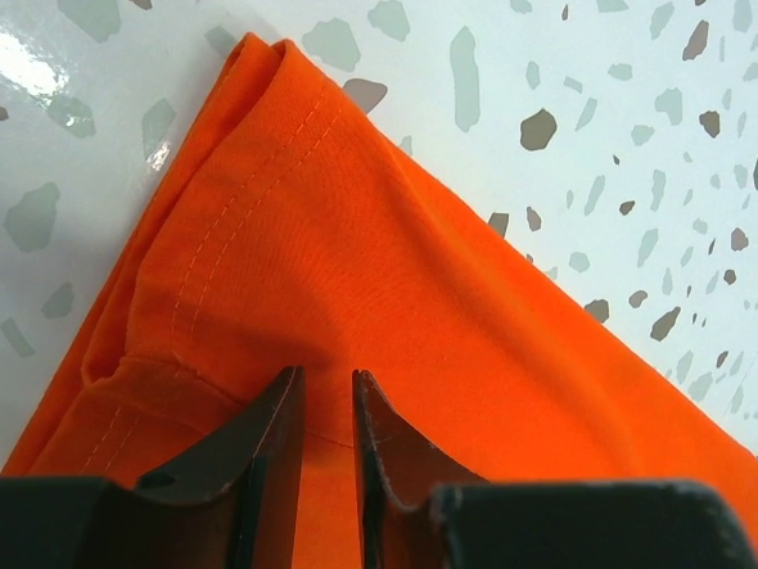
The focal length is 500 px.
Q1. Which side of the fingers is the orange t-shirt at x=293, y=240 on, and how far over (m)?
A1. left by 0.009

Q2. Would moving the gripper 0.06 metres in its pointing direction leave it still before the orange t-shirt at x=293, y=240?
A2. No

